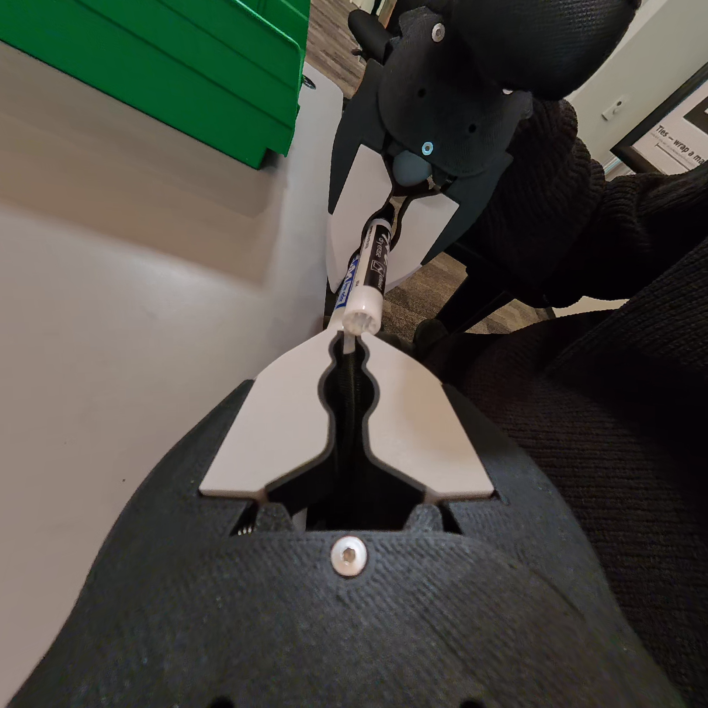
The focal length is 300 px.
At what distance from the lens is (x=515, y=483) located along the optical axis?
0.066m

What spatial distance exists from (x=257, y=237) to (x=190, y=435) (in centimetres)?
20.5

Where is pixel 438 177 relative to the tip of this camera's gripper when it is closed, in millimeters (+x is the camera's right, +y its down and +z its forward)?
(49, -90, 23)

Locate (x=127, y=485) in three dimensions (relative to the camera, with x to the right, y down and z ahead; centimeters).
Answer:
(-9.9, 5.7, 13.0)

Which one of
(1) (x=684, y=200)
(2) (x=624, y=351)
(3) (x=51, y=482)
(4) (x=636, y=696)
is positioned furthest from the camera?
(1) (x=684, y=200)

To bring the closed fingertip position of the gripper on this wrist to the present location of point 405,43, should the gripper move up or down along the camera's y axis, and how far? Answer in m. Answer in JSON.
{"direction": "up", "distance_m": 0.133}

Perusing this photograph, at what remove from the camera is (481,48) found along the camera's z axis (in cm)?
8.3

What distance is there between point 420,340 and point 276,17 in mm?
394

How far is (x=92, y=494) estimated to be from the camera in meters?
0.123

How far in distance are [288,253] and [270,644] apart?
0.816 feet

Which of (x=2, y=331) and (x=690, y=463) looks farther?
(x=690, y=463)

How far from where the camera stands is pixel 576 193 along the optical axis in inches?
10.37

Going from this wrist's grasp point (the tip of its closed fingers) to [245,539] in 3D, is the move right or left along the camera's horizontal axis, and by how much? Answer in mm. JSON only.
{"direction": "left", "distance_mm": 17}

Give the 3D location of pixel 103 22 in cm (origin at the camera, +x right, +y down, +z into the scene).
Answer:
(-16.4, -21.7, 19.4)

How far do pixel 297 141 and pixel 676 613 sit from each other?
0.480m

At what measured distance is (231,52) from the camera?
0.207 meters

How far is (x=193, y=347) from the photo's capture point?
17.3 centimetres

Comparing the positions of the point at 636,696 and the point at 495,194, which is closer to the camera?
the point at 636,696

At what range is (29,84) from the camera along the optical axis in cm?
20.0

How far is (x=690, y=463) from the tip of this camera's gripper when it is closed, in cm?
20.2

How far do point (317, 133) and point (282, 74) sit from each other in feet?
0.613

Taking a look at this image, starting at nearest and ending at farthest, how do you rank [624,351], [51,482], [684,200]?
1. [51,482]
2. [624,351]
3. [684,200]

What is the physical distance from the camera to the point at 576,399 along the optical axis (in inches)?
8.61

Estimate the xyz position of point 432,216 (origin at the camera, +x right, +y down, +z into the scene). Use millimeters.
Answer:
(47, -83, 179)

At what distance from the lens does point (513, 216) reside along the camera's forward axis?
10.91 inches

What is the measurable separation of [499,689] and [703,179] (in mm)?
379

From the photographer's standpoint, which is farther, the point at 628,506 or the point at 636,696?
the point at 628,506
